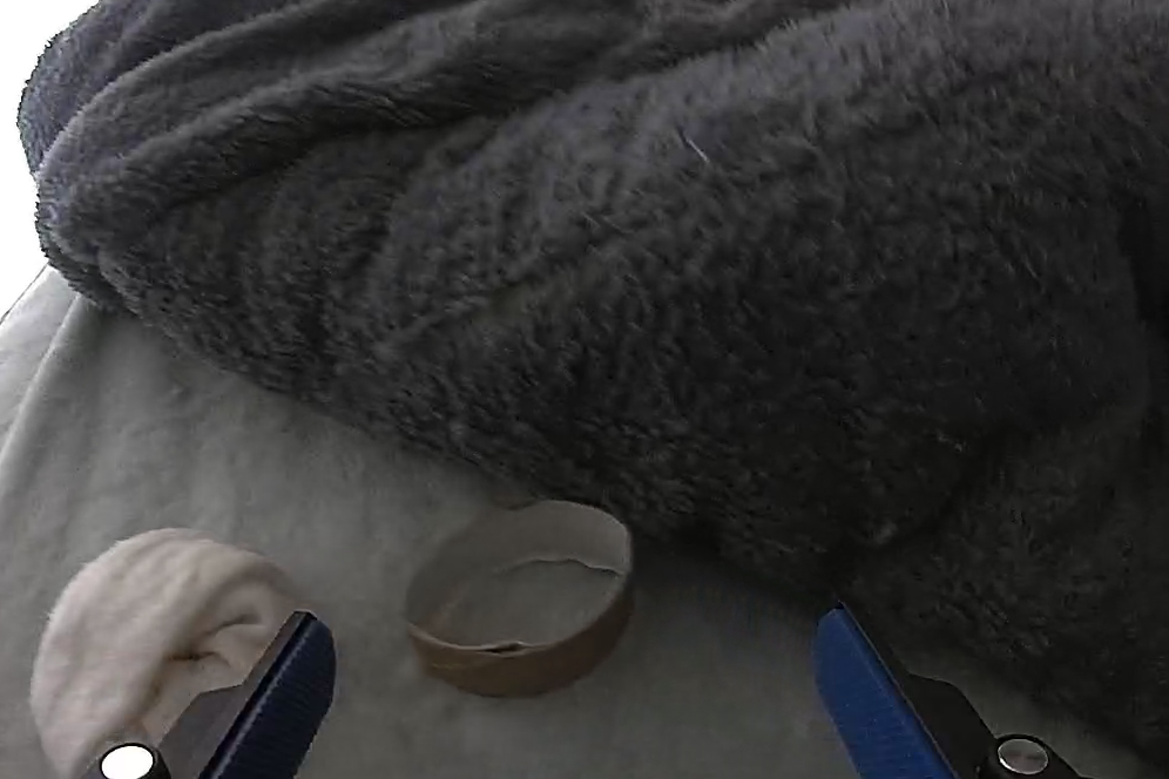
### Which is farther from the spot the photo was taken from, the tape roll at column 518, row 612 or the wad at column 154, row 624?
The tape roll

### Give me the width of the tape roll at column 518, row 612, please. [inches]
~2 in

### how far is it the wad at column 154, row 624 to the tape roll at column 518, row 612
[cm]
~9 cm

